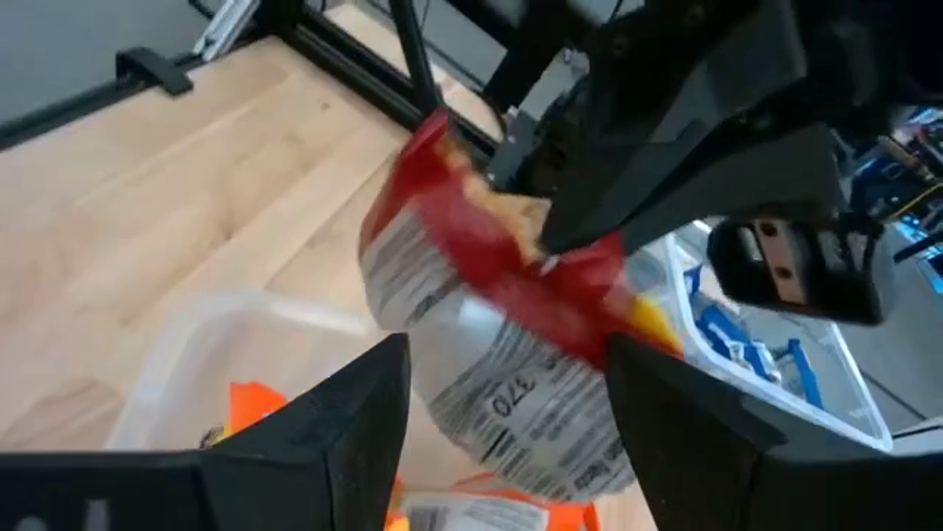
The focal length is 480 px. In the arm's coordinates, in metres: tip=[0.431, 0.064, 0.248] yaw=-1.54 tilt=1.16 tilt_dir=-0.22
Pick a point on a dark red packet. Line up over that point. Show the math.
Dark red packet: at (494, 319)
Where the gripper would land: (476, 380)
Offset right in the picture ≈ -0.002 m
Offset up in the picture ≈ 0.011 m
Picture right, in the arm's axes = (cos(yaw), sin(yaw)) = (cos(-1.54), sin(-1.54)) = (0.031, -1.000)
Picture up, in the arm's axes = (-sin(yaw), cos(yaw)) = (1.000, 0.031)
Move = offset right · picture right + offset up · picture up = -0.002 · (0.031, -1.000) + 0.011 · (1.000, 0.031) = (0.011, 0.002) m
Target = tip + move = (0.431, 0.064) + (0.011, 0.002) = (0.442, 0.066) m
Length of the move = √(0.011² + 0.002²) = 0.011 m
Lined up before the move (within 0.02 m)? 0.011 < 0.02, so yes
